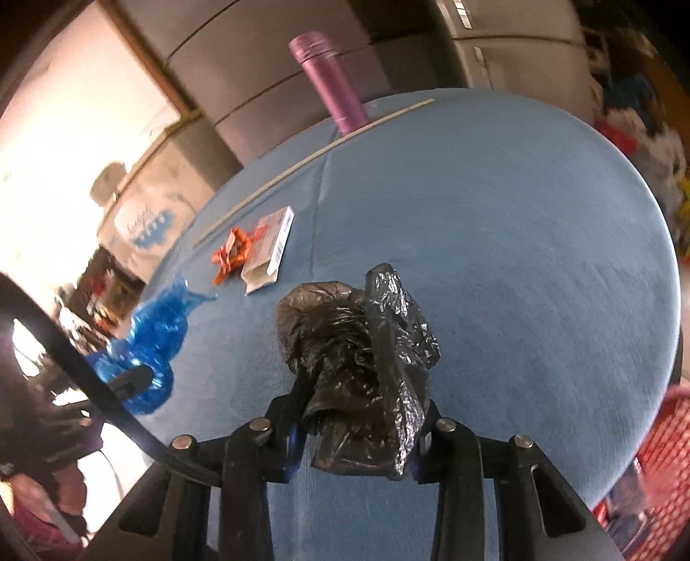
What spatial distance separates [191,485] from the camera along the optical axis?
4.9cm

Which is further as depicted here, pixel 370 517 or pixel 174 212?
pixel 174 212

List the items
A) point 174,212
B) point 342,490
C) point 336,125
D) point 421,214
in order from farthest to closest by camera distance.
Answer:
point 174,212 → point 336,125 → point 421,214 → point 342,490

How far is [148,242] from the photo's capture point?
1151mm

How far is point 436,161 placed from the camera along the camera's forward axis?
0.863 feet

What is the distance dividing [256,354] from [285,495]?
11.6 centimetres

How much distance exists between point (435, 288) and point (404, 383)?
10.8cm

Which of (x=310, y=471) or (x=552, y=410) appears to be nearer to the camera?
(x=552, y=410)

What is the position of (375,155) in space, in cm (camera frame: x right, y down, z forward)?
(3.7, -20.7, 32.8)

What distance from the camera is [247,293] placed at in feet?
0.84

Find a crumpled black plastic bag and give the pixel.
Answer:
(358,345)

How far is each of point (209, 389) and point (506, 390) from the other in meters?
0.23

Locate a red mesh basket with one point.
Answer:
[664,445]

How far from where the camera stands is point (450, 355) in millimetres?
144

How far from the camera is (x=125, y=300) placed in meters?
2.49

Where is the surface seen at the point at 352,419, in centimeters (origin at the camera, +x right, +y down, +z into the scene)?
(0.1, 3.8, 8.1)

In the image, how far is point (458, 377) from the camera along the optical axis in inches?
5.30

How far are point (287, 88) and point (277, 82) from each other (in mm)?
39

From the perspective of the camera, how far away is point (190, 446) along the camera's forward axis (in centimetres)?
6.1
